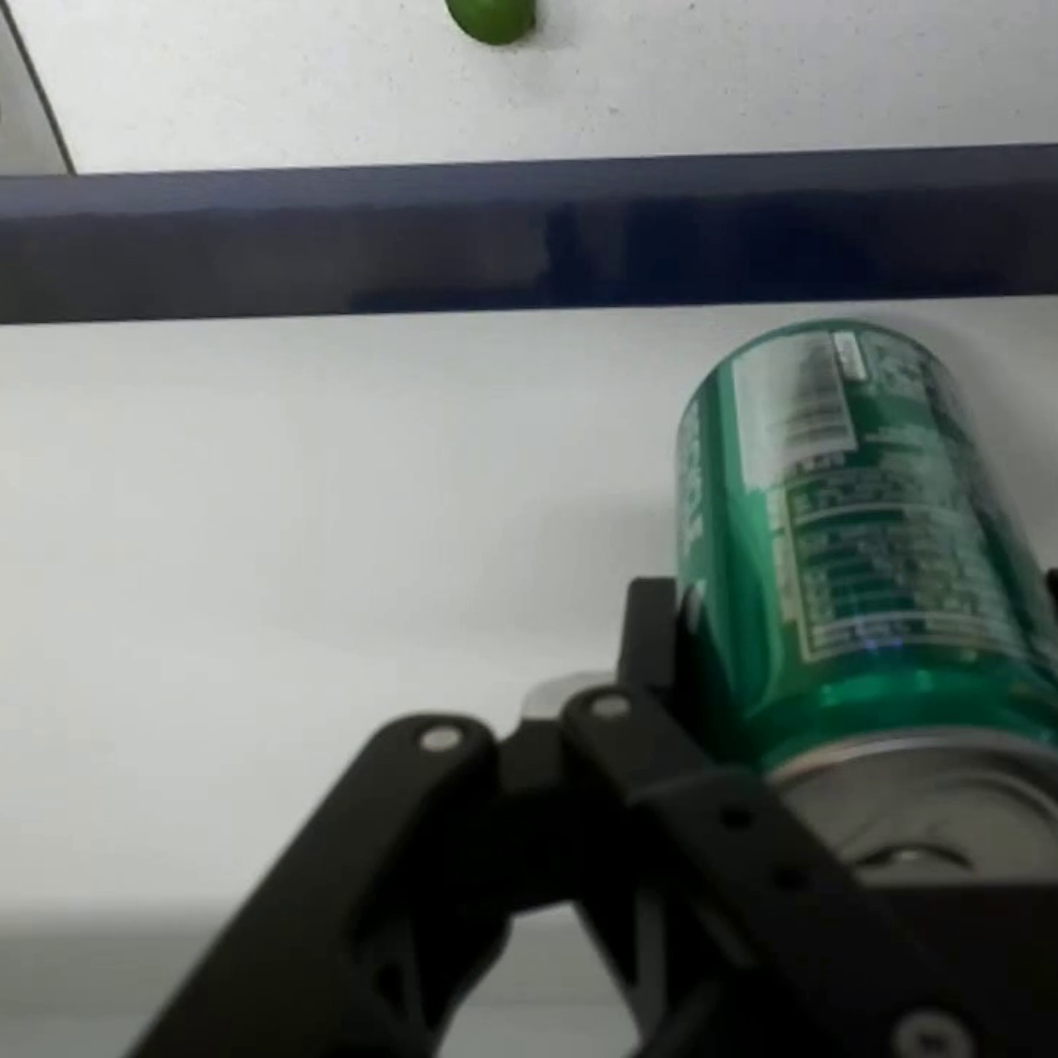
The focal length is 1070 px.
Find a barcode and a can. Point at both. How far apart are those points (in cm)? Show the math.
Barcode: pixel (789, 387), depth: about 17.3 cm
Can: pixel (886, 688), depth: about 12.3 cm
Difference across the image: about 4.1 cm
Depth difference = 17.3 - 12.3 = 5.0 cm
Straight-line distance = sqrt(difference across the image^2 + depth difference^2) = sqrt(4.1^2 + 5.0^2) = 6.5 cm
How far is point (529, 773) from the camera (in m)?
0.118
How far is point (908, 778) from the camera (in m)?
0.121
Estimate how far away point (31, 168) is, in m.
0.869
